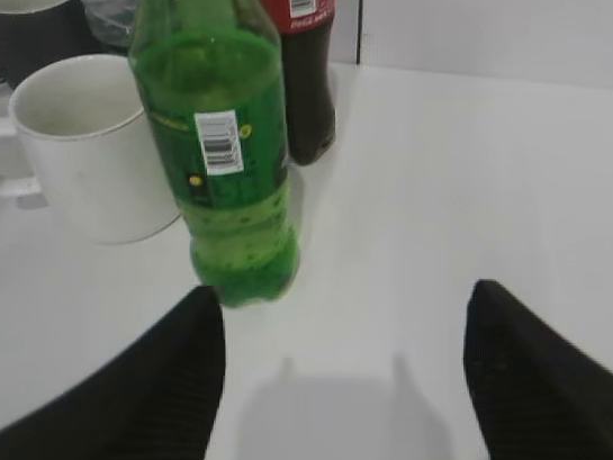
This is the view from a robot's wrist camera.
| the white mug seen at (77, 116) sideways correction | 17.0 cm to the left |
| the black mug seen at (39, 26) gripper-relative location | 21.8 cm to the left; 2.8 cm up; 33.2 cm forward |
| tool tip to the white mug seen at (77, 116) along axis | 25.6 cm |
